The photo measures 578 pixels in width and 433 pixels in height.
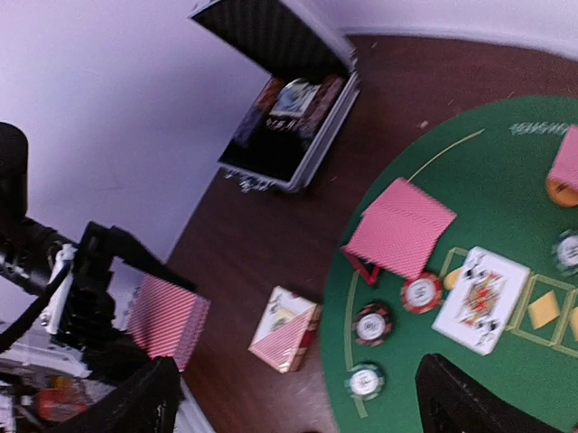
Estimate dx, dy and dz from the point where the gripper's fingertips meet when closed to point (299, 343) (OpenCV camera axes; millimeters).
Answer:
(5, 93, 238)

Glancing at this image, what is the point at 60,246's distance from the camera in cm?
18.7

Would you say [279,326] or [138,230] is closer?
[279,326]

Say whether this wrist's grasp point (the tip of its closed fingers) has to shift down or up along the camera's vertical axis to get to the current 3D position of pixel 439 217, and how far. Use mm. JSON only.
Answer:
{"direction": "up", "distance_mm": 51}

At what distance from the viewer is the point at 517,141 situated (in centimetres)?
27.0

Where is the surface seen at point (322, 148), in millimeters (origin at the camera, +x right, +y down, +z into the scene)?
(41, -92, 420)

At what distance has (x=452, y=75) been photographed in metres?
0.352

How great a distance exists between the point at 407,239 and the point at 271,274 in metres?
0.197

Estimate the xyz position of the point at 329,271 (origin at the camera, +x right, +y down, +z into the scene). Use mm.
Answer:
(43, 69, 364)

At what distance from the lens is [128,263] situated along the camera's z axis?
204 mm

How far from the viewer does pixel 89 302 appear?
0.126 meters

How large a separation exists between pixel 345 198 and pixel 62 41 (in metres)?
0.545

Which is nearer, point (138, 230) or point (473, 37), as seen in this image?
point (473, 37)

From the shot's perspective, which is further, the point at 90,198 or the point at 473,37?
the point at 90,198

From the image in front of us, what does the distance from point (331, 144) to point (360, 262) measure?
0.625 feet

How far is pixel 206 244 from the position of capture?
0.537 metres

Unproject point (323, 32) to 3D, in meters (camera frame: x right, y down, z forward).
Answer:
(0.040, -0.242, 0.356)

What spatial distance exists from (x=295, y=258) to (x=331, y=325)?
10.6 cm

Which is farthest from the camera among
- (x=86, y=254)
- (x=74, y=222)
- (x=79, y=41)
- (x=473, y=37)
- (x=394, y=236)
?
(x=74, y=222)

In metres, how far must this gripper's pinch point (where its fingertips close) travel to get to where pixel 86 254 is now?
0.180

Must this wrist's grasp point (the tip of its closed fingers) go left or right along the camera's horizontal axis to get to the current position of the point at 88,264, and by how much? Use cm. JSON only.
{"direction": "left", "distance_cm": 15.0}

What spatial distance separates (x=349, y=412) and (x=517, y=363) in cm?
17.8

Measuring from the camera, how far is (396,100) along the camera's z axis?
0.397 metres

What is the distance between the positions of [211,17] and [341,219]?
0.373 meters

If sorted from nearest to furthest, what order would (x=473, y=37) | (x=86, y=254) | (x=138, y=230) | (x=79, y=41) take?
1. (x=86, y=254)
2. (x=473, y=37)
3. (x=79, y=41)
4. (x=138, y=230)

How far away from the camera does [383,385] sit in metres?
0.268

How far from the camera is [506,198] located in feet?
0.858
